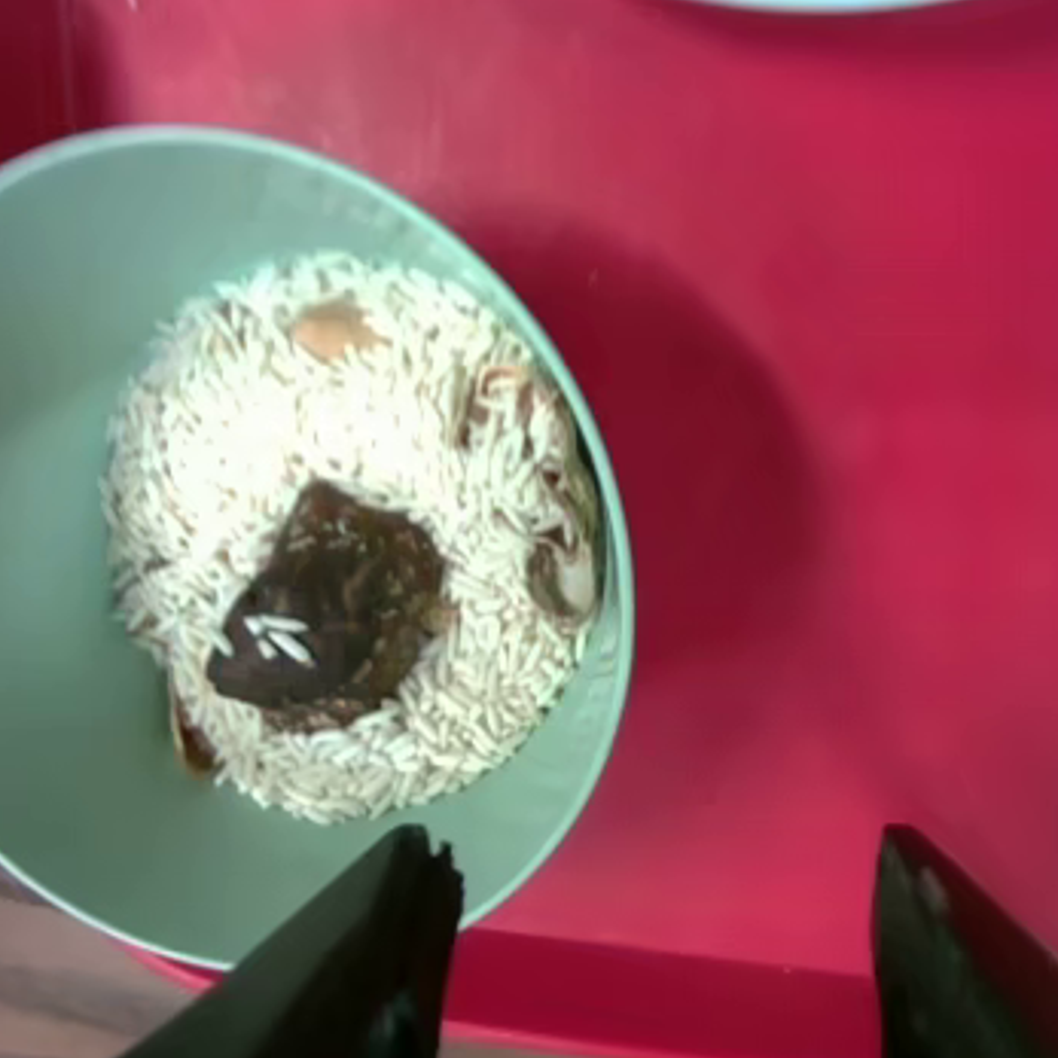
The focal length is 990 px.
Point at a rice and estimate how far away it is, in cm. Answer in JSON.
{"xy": [245, 419], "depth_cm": 16.1}
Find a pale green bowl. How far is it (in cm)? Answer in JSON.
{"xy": [135, 214], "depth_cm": 13.9}
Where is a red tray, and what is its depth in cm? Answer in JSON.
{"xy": [821, 221], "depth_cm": 15.8}
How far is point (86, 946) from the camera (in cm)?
21.1
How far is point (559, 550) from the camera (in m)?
0.155
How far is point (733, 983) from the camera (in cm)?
18.5
